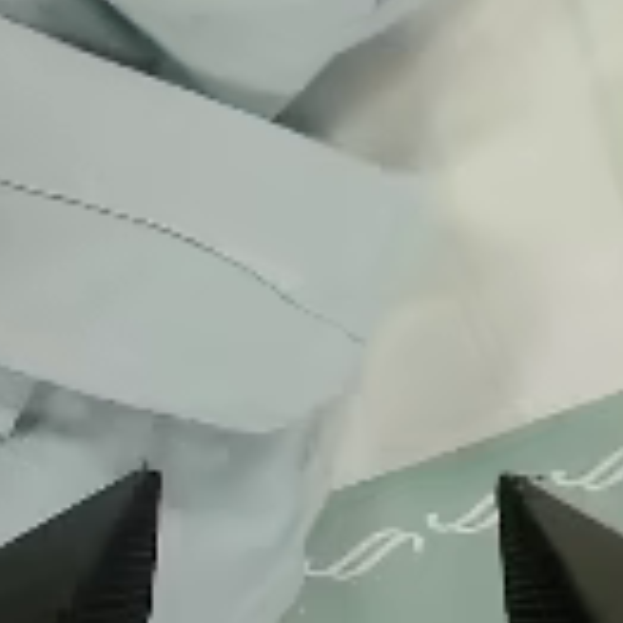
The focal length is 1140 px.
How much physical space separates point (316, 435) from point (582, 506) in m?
0.072

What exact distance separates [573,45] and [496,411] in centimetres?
9.3

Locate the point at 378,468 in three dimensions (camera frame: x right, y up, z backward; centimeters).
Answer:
(1.7, -4.0, -29.2)

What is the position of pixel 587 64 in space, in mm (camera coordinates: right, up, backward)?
(68, 61, -282)

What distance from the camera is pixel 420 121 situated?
0.924ft

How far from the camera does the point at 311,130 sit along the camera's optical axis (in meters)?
0.282

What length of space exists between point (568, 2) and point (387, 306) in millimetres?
87

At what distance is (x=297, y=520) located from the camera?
0.958ft

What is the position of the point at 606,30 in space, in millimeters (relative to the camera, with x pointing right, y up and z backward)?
(73, 69, -281)

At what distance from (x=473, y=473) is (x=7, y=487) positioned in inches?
4.62

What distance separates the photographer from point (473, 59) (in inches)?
11.03

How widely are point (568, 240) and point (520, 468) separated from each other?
0.197 feet

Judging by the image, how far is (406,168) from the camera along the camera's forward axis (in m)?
0.283

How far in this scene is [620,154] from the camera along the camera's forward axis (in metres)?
0.285

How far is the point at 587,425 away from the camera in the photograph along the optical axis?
294 mm

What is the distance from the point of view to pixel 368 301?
28.3 cm

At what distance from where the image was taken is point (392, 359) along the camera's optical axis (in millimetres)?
288
